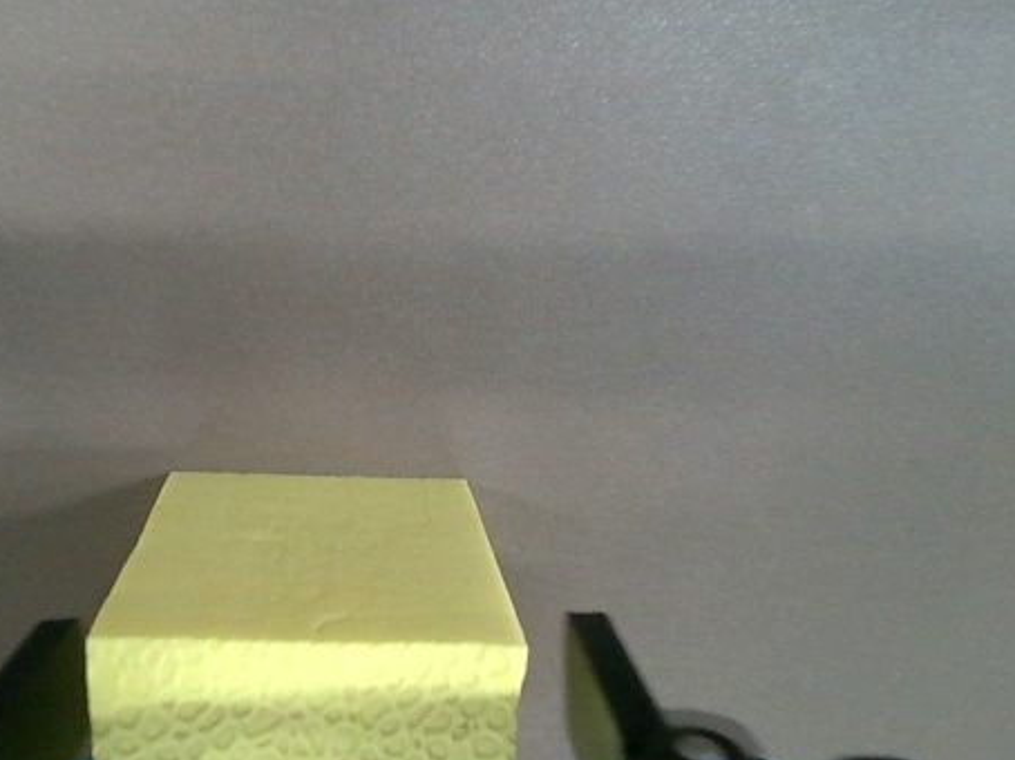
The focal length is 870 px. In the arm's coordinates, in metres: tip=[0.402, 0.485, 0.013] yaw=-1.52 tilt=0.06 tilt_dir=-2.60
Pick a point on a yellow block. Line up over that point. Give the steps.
Yellow block: pixel (307, 673)
Where the gripper would land: (326, 636)
Offset right in the picture ≈ 0.000 m
Offset up in the picture ≈ 0.022 m (measured in the arm's xy plane; from this camera angle, the point appears below the landing spot)
Picture right, in the arm's axes = (cos(yaw), sin(yaw)) = (cos(-1.52), sin(-1.52)) = (0.051, -0.999)
Picture up, in the arm's axes = (-sin(yaw), cos(yaw)) = (0.999, 0.051)
Move = offset right × picture right + offset up × picture up = 0.000 × (0.051, -0.999) + 0.022 × (0.999, 0.051) = (0.022, 0.001) m
New position = tip + move = (0.402, 0.485) + (0.022, 0.001) = (0.424, 0.486) m
Distance to move = √(0.022² + 0.001²) = 0.022 m
Lined up before the move (within 0.02 m)? 0.022 ≥ 0.02, so no
